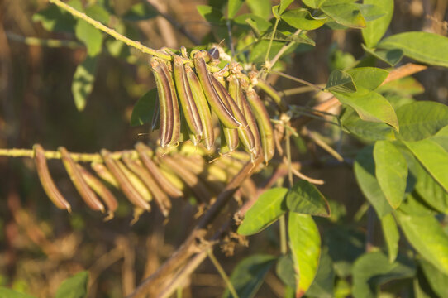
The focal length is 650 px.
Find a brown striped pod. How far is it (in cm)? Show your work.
Pixel: (48, 180)
Opposite edges: (33, 146), (69, 212)
Apparent size = √((69 − 33)² + (212 − 146)²) = 75 px
Real size ≈ 4.0 cm
Depth = focal length × real size / apparent size = 650 × 4.0 / 75 = 34.7 cm
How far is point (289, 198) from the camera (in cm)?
32.6
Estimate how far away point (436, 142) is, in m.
0.337
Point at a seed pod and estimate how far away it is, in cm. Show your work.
Pixel: (164, 103)
Opposite edges: (158, 61), (168, 144)
Apparent size = √((168 − 158)² + (144 − 61)²) = 84 px
Real size ≈ 3.5 cm
Depth = focal length × real size / apparent size = 650 × 3.5 / 84 = 27.1 cm
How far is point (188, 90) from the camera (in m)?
0.277
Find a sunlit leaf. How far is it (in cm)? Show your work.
Pixel: (264, 211)
Opposite edges: (241, 234), (287, 189)
Apparent size = √((287 − 241)² + (234 − 189)²) = 64 px
Real size ≈ 3.2 cm
Depth = focal length × real size / apparent size = 650 × 3.2 / 64 = 32.5 cm
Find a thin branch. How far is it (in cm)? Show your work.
Pixel: (297, 79)
Opposite edges: (269, 70), (322, 89)
Apparent size = √((322 − 269)² + (89 − 70)²) = 56 px
Real size ≈ 2.7 cm
Depth = focal length × real size / apparent size = 650 × 2.7 / 56 = 31.3 cm
